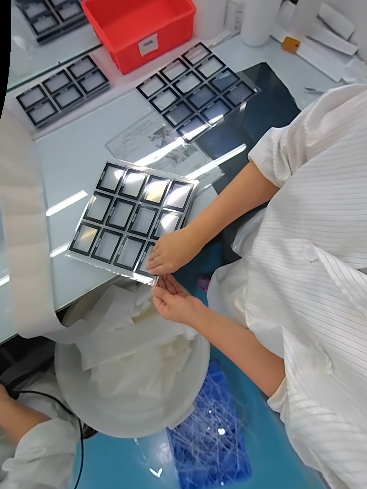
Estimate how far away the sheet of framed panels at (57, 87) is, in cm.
65.5
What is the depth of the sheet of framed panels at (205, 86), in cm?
64.4
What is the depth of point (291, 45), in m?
0.65
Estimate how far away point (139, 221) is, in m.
0.54
